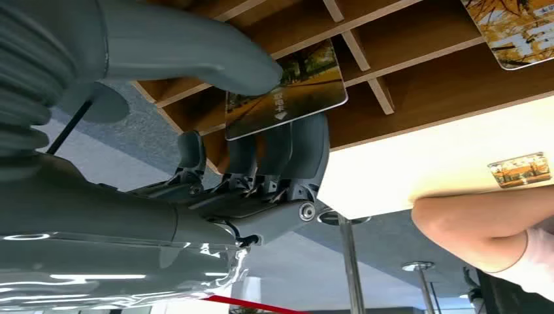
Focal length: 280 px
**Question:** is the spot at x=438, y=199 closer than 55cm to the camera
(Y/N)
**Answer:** Y.

